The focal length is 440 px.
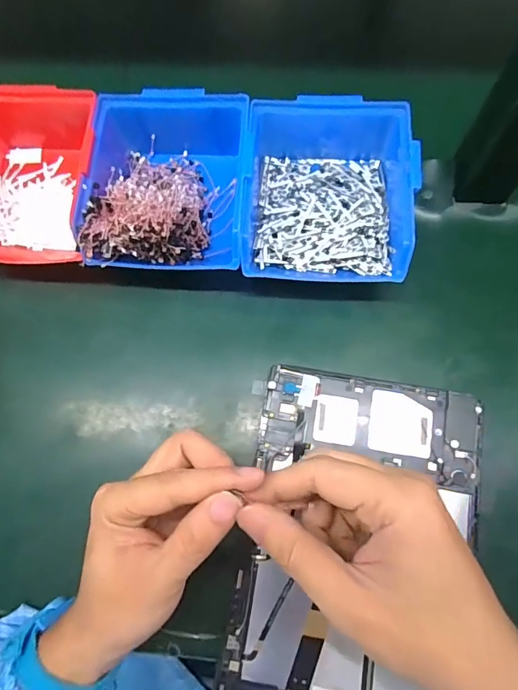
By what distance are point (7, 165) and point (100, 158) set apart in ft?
0.41

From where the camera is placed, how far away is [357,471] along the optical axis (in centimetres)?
19.9

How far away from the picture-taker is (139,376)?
354mm

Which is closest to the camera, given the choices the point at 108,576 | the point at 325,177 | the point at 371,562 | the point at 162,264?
the point at 371,562

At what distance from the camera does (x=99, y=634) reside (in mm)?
228

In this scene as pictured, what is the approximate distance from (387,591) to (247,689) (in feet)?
0.49

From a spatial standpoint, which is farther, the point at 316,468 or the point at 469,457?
the point at 469,457

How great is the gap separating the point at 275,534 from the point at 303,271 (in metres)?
0.21

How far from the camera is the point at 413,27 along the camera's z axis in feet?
3.04

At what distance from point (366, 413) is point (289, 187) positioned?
0.20 meters

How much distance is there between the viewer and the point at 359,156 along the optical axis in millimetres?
387

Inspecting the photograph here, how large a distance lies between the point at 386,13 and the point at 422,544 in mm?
1097

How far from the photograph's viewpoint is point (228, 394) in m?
0.35

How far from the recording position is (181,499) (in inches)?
8.62

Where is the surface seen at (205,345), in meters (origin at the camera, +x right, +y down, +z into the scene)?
(-0.044, 0.001, 0.357)

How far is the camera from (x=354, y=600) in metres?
0.19

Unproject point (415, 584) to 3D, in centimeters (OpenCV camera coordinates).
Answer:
(6.5, 9.9, 18.1)

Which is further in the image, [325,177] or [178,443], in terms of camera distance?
[325,177]

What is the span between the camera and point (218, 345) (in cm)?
35.6

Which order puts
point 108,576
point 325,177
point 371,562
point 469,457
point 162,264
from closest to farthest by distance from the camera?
point 371,562 < point 108,576 < point 469,457 < point 162,264 < point 325,177

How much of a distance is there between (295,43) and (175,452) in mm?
1025

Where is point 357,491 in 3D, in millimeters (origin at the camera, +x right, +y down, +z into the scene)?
(44, 65, 195)
